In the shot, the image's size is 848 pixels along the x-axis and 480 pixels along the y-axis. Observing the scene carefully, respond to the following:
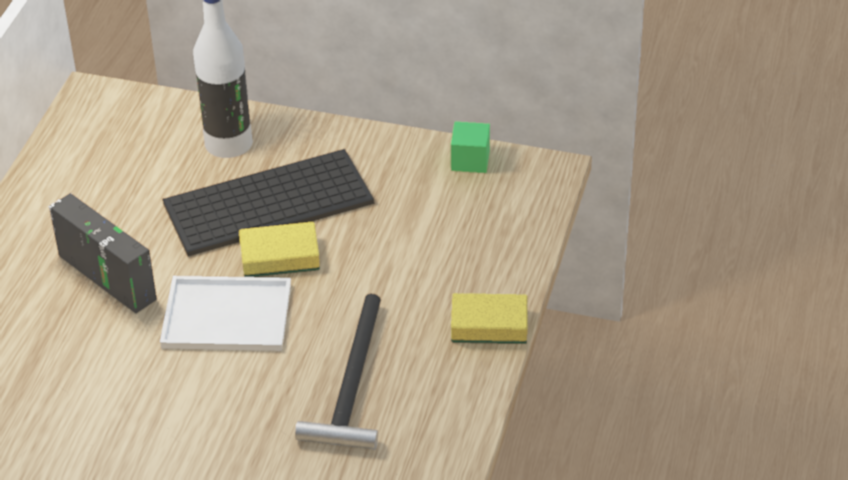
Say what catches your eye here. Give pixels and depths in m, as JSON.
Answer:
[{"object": "keyboard", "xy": [267, 201], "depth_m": 3.038}, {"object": "sponge", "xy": [279, 250], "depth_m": 2.934}]

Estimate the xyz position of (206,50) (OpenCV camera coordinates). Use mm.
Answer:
(-330, -287, 3008)

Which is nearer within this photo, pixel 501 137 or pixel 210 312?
pixel 210 312

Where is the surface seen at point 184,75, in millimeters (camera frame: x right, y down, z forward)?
(-452, -310, 3739)

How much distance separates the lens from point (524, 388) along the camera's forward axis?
374.5cm

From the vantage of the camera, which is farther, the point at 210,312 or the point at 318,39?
the point at 318,39

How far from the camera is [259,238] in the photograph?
295.4cm

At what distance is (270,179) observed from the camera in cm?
307.5

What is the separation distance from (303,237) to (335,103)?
30.39 inches

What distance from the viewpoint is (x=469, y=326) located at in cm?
281.2

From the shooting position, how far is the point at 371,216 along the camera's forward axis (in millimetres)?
3034

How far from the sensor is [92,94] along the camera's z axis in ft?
10.704

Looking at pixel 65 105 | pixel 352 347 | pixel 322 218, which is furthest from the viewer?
pixel 65 105

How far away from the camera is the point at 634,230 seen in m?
4.057

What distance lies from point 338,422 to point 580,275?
1206 mm

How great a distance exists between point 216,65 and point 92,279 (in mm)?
376

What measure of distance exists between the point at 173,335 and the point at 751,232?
1.584 meters

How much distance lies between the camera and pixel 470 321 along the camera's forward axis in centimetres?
282.0
